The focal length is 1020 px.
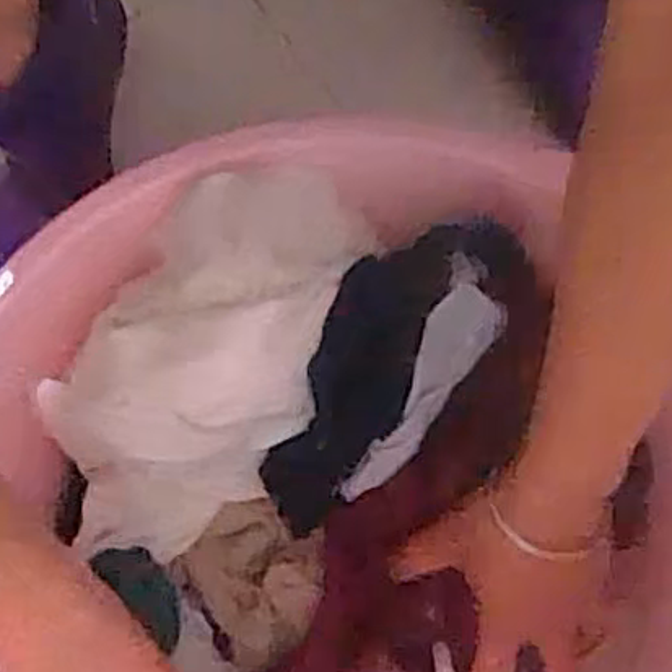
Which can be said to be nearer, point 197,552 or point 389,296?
point 389,296

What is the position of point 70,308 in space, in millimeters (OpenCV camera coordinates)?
(-126, -13, 490)

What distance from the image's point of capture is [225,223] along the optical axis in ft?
1.522

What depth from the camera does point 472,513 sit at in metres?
0.494

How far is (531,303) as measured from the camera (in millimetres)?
494

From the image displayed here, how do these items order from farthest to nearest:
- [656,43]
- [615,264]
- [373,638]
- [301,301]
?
[373,638] > [301,301] > [615,264] > [656,43]

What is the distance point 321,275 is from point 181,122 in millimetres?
284

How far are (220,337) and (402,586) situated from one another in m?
0.170

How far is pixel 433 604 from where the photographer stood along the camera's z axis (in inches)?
20.11

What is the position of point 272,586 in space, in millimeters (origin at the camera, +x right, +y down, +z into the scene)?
(-33, 130, 525)

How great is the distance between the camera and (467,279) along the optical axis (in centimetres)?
48.6

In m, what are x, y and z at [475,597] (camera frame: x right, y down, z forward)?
(0.069, 0.129, 0.498)

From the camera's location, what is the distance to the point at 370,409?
486 millimetres

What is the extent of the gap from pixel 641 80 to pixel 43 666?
0.300 metres

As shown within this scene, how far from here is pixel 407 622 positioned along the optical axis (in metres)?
0.512

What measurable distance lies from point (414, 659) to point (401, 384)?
142 mm

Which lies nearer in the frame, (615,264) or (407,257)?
(615,264)

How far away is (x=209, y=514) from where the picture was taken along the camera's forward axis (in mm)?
530

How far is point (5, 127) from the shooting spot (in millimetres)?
555

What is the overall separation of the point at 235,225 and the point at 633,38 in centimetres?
19.6

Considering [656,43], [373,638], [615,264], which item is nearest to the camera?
[656,43]

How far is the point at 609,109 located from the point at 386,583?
268mm

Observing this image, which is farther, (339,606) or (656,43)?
(339,606)
